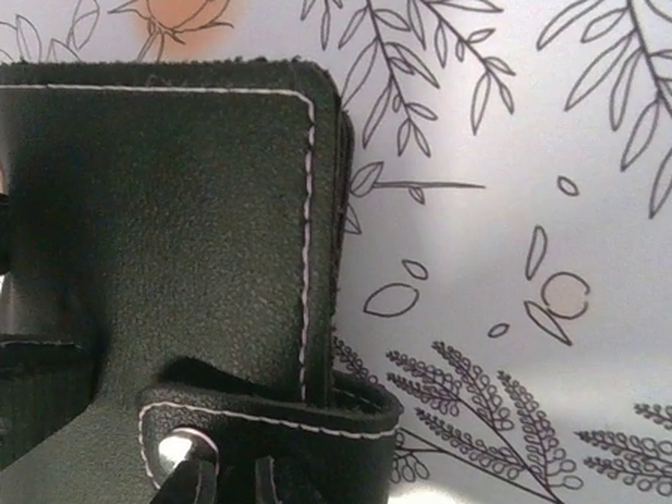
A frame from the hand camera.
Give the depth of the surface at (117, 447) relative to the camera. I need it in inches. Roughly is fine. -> Maybe 4 in.
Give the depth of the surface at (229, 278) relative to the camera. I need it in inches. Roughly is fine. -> Maybe 3 in.
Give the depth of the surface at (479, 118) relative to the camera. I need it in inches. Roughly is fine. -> Maybe 3 in.
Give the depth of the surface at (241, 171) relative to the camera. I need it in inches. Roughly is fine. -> Maybe 3 in.
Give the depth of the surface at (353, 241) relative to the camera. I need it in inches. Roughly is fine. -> Maybe 4 in.
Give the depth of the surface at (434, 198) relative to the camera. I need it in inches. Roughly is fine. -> Maybe 4 in.
